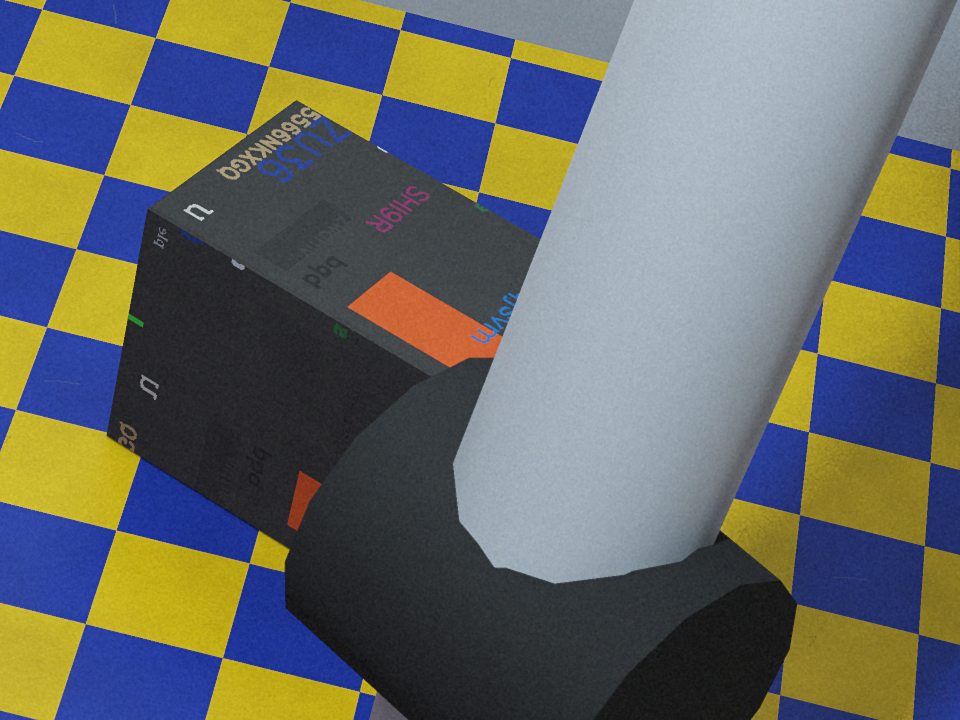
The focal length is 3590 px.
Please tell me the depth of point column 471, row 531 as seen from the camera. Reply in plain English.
Maybe 27 inches.

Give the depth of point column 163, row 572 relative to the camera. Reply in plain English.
Roughly 37 inches.

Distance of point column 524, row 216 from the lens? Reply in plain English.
Estimated at 42 inches.

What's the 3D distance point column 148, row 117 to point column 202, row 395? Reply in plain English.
It's about 6 inches.

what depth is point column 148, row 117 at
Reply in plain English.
Roughly 42 inches.

